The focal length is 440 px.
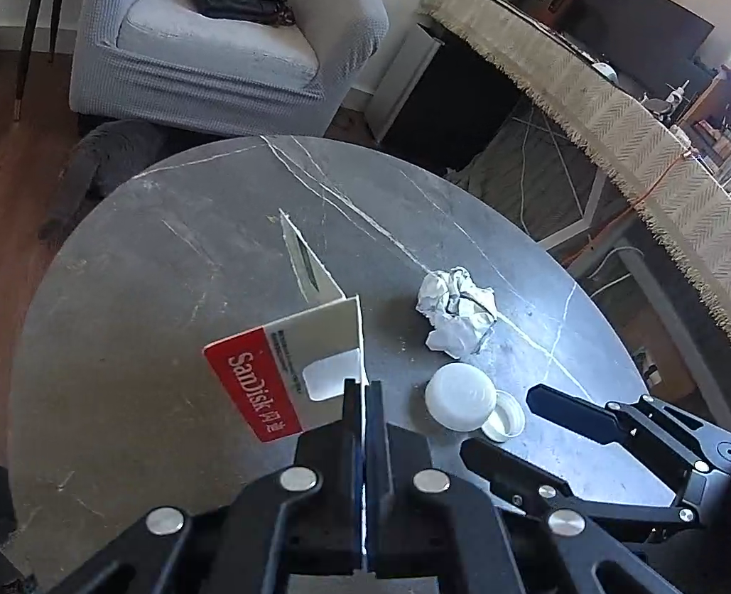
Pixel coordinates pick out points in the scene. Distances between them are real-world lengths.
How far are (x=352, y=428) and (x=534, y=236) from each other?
60.94 inches

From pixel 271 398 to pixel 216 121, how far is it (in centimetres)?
97.5

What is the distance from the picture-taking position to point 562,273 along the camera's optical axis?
0.426 meters

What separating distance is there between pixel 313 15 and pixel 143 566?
1.211 m

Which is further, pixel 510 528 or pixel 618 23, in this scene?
pixel 618 23

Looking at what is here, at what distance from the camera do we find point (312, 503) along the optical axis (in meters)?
0.077

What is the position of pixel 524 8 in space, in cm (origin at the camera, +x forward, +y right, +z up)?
(135.1, 62.7, 111.9)

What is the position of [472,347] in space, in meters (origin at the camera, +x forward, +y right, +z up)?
(0.257, 0.065, -0.030)

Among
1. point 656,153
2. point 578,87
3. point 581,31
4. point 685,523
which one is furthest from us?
point 581,31

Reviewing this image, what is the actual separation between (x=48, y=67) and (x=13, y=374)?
1.482 m

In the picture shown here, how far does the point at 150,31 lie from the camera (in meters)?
0.717

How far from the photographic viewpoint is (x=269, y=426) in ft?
0.498

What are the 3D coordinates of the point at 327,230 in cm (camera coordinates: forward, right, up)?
(28.7, -2.5, 4.4)

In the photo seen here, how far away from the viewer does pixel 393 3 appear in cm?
136.9

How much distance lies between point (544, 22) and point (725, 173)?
1.032m

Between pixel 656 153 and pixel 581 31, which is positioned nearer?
pixel 656 153

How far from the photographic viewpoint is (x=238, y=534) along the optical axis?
0.209 feet

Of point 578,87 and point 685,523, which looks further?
point 578,87

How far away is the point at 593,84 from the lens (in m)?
0.870

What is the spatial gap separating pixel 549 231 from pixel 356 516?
1555mm

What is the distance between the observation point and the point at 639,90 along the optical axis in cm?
110.2

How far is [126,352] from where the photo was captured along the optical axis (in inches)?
6.69

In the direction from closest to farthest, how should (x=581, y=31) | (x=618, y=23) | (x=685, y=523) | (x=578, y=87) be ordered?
(x=685, y=523)
(x=578, y=87)
(x=618, y=23)
(x=581, y=31)
